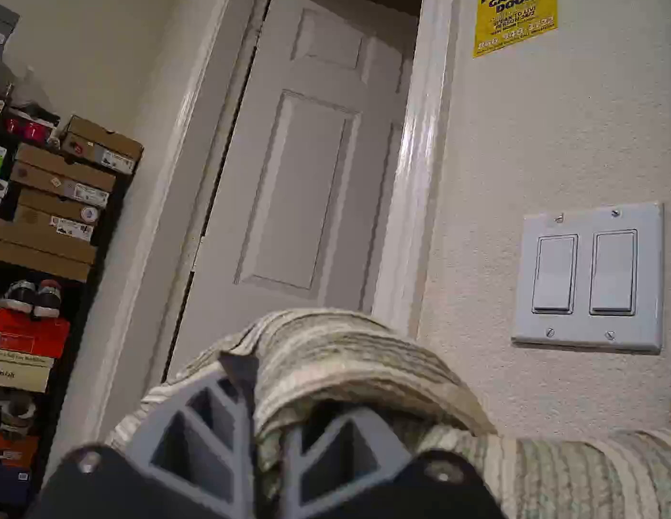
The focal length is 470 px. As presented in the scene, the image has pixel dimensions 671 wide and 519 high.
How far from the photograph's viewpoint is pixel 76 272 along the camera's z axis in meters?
1.283

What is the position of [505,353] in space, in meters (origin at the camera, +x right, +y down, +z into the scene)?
(0.147, 0.080, 0.410)

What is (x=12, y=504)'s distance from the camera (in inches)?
45.19

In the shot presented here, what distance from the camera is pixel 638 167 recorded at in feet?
1.227

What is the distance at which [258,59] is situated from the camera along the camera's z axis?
1.329 meters

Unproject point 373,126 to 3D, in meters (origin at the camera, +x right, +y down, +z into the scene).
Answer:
(0.124, -0.401, 1.410)

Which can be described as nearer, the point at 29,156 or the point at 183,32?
the point at 29,156

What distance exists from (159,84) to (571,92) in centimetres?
149.2

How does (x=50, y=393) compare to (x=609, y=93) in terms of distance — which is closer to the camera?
(x=609, y=93)

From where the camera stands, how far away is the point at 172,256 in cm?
118.3

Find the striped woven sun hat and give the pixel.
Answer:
(652, 502)

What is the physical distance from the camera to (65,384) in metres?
1.263

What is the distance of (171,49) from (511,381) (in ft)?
5.507

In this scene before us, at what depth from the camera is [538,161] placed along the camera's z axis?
0.443 m

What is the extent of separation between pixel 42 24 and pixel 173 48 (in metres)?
0.494

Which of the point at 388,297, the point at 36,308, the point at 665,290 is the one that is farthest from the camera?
the point at 36,308

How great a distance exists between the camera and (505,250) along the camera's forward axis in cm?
44.0

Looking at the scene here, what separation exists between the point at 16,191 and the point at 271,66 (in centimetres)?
84.0
